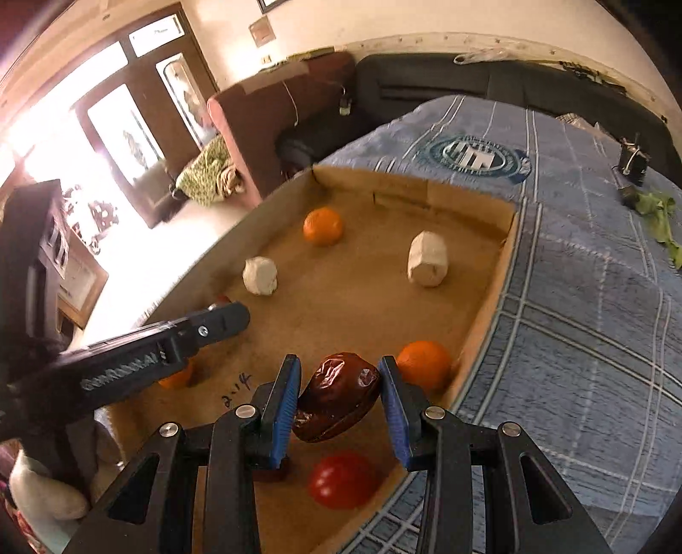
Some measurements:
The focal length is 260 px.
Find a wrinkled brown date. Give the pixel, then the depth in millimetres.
column 339, row 397, 104 millimetres
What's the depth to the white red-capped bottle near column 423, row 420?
I can't tell, because I don't see any white red-capped bottle.
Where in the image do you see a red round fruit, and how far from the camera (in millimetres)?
column 343, row 480, 91 millimetres
